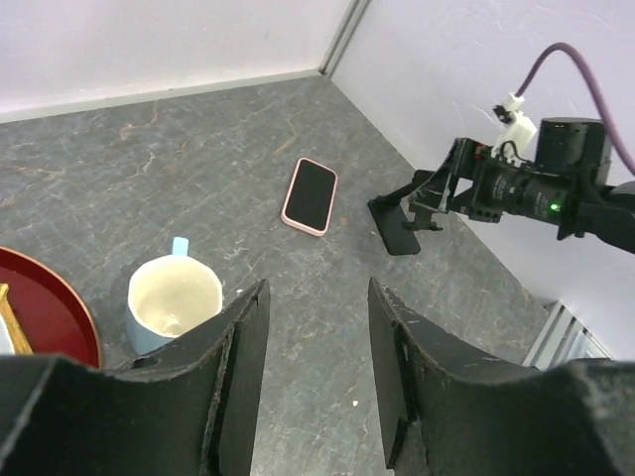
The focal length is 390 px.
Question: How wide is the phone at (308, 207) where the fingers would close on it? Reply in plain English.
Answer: To fit around the phone at (308, 207), the fingers should spread 7.6 centimeters.

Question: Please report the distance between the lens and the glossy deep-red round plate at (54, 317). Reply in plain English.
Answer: The glossy deep-red round plate at (54, 317) sits 39.4 centimeters from the camera.

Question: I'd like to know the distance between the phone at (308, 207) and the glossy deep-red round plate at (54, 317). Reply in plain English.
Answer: Straight-line distance, the phone at (308, 207) to the glossy deep-red round plate at (54, 317): 36.4 centimeters.

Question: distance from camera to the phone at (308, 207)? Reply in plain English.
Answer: Relative to the camera, the phone at (308, 207) sits at a depth of 62.2 centimeters.

